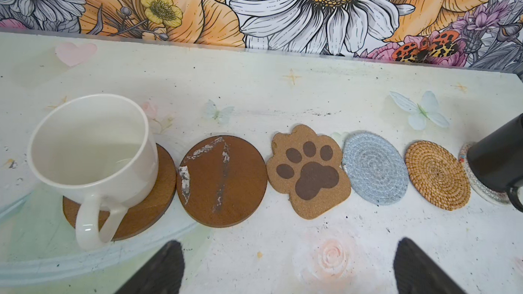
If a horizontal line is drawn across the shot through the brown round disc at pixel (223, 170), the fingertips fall below it.
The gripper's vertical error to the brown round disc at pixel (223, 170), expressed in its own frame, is 5 in down.
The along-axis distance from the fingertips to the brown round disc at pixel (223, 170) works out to 8 in.
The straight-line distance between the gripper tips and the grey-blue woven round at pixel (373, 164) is 12 in.
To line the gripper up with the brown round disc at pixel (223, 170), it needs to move 3 in to the left.
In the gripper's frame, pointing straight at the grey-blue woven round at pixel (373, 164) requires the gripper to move down.
